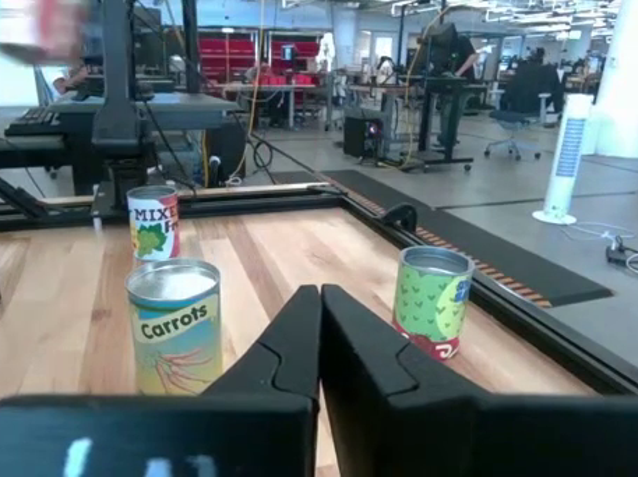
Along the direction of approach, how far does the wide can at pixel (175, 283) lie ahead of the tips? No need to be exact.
Still 19 centimeters.

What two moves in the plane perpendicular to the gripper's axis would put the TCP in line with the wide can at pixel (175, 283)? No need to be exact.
To center the wide can at pixel (175, 283) on the tool axis, the gripper moves 8 centimeters to the left and 9 centimeters down.

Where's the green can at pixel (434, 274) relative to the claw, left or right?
I'd say right.

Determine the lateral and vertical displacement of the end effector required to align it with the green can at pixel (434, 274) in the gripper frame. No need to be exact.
The alignment correction needed for the green can at pixel (434, 274) in the gripper's frame is 12 centimeters to the right and 11 centimeters down.

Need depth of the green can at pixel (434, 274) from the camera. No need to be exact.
Approximately 38 centimeters.

